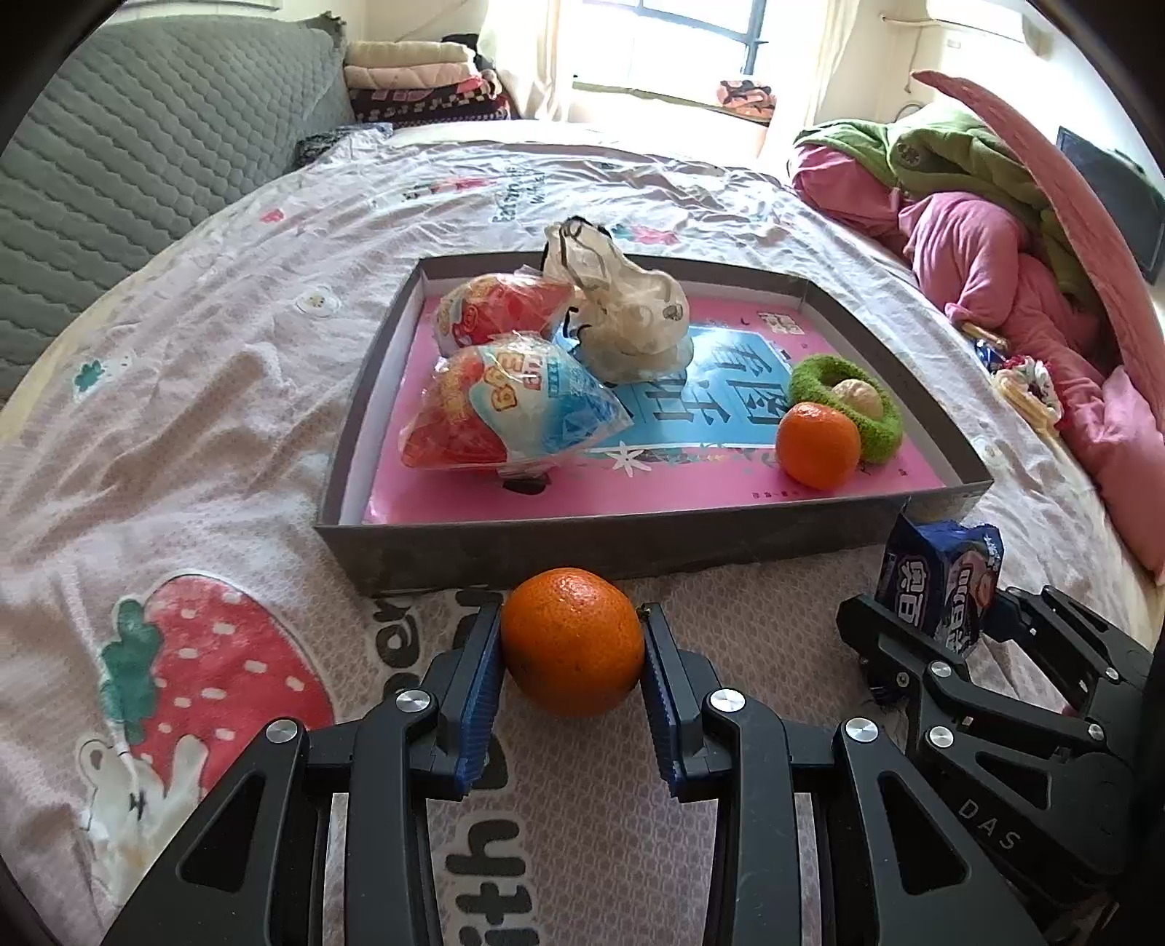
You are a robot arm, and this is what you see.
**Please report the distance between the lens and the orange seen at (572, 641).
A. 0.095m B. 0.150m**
A

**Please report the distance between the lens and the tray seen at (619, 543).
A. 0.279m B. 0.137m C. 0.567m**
B

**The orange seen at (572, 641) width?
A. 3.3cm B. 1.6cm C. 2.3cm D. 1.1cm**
A

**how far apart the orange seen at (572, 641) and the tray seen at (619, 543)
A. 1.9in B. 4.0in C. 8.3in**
A

